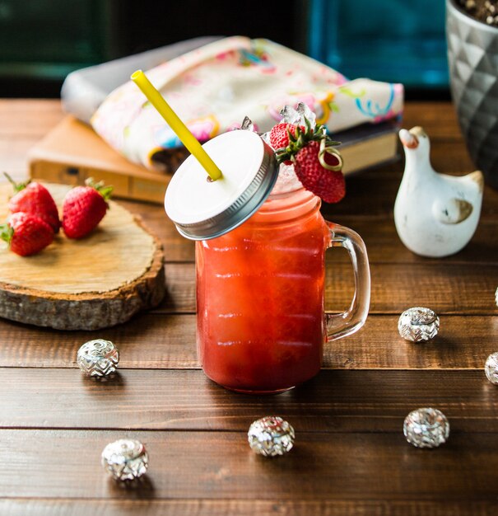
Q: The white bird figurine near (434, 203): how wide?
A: 2.6 in
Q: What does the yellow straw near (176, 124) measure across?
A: 0.3 in
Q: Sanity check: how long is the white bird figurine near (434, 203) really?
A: 3.8 in
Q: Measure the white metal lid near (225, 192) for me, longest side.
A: 2.8 in
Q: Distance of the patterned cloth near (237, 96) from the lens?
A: 43.4 in
